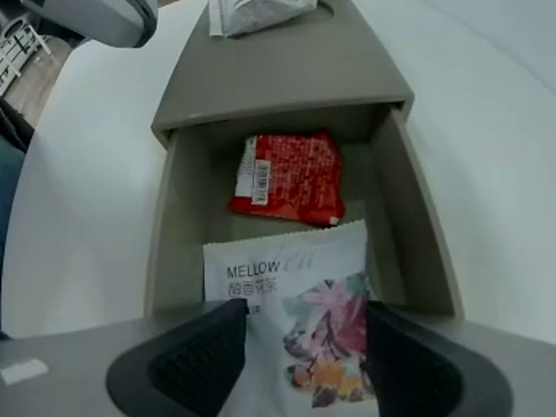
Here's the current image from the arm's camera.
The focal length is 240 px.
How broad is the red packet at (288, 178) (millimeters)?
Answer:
58 mm
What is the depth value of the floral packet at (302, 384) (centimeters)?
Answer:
8.7 cm
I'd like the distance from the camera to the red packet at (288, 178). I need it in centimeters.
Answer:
13.3 cm
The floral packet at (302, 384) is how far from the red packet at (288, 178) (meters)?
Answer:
0.102 m
